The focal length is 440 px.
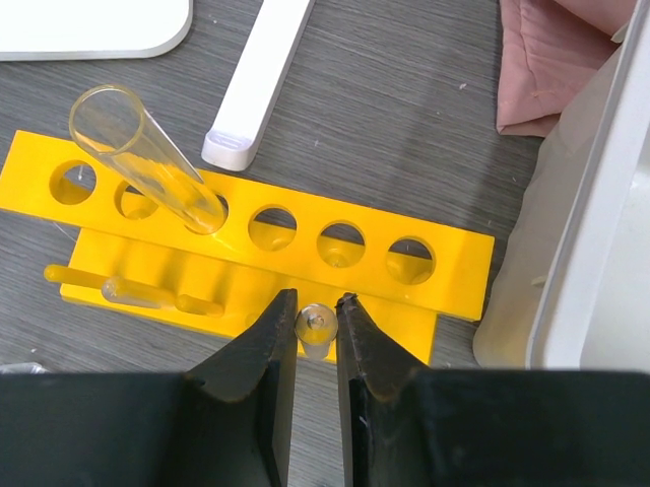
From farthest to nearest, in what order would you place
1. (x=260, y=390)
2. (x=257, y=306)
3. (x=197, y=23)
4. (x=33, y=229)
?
(x=197, y=23) → (x=33, y=229) → (x=257, y=306) → (x=260, y=390)

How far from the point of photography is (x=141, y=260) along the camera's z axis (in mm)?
271

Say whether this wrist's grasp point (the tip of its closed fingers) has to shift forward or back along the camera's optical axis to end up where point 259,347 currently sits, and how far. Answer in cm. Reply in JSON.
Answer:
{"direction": "back", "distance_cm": 5.5}

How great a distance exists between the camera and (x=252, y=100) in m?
0.287

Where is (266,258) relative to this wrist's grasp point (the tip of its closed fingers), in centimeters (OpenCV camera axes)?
(-2.3, -1.3, 4.8)

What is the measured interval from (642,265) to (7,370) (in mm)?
411

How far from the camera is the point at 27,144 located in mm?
205

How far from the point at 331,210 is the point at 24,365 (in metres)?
0.221

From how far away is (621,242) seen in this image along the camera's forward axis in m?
0.288

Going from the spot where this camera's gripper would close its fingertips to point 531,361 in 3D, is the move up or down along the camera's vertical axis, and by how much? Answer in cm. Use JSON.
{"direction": "down", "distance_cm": 1.8}

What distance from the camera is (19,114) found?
0.304 metres

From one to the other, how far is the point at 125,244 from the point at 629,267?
1.063 feet

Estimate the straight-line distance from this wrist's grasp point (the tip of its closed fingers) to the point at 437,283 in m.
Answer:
0.070

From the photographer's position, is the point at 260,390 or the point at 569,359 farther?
the point at 569,359

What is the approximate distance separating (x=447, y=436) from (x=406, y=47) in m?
0.331

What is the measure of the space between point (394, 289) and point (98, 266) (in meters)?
0.186

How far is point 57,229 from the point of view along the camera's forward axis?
288 mm

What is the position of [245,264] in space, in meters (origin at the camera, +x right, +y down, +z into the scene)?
(-0.036, 0.009, 0.197)

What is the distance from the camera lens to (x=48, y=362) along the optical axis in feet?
0.891

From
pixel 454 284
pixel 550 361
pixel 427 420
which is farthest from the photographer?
pixel 454 284

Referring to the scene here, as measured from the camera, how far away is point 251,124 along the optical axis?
0.930 feet

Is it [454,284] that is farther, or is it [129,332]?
[129,332]

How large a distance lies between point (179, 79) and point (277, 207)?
6.59 inches

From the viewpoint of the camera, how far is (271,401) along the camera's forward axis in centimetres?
7.1

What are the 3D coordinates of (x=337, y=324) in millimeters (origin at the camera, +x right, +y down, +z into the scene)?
(4, 23, 128)

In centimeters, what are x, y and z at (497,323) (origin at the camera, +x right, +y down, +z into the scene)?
(8.9, 4.1, 22.8)

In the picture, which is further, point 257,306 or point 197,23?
point 197,23
